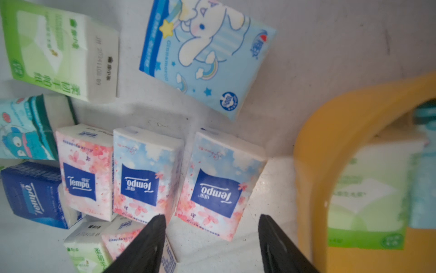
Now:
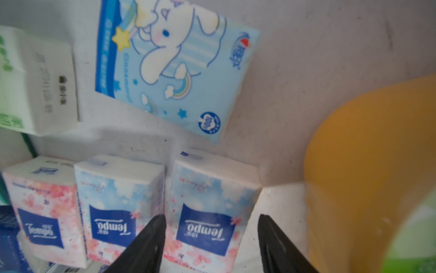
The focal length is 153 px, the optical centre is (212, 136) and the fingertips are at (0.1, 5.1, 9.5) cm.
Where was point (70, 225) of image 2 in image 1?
[103, 181]
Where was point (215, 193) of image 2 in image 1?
[227, 161]
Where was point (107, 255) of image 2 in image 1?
[131, 209]
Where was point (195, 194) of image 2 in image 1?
[211, 161]
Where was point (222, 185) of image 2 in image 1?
[234, 155]
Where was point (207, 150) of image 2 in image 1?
[222, 130]
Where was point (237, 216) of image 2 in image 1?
[244, 183]
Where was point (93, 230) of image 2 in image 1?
[122, 186]
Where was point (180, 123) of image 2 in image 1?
[205, 100]
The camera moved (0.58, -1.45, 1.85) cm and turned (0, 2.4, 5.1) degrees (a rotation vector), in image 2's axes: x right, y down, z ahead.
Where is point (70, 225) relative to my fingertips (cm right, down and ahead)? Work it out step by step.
Match in image 1: (103, 181)
Lens distortion: small, but non-square pixels can throw off triangulation
Depth ≈ 10.5 cm
Right of the camera ≈ -9.8 cm
Down from the camera ≈ 5.7 cm
From the fingertips = (right, down, depth) − fingertips = (-9.8, 5.7, 10.5) − (0.1, 5.1, 9.5) = (-9.9, 0.6, 1.0) cm
Between the fingers? no
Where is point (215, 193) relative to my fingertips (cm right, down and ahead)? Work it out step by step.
Match in image 1: (227, 161)
Lens distortion: small
With the camera's turn undone = (227, 161) rotated by (0, -2.4, -5.1) degrees = (223, 160)
Disparity in y = 160 − 193 = -33 px
Pixels from centre = 160 − 136 = 24 px
Depth = (focal length × move down − pixels from centre × move ahead) / disparity = (153 × (-1.45) − 24 × 1.85) / (-33) = (-221.85 − 44.4) / (-33) = -266.25 / (-33) = 8.1 cm
Right of the camera ≈ 0.2 cm
Down from the camera ≈ 2.8 cm
From the fingertips = (right, down, depth) − fingertips = (0.2, 2.8, 8.1) − (0.1, 5.1, 9.5) = (0.1, -2.3, -1.4) cm
Between the fingers? no
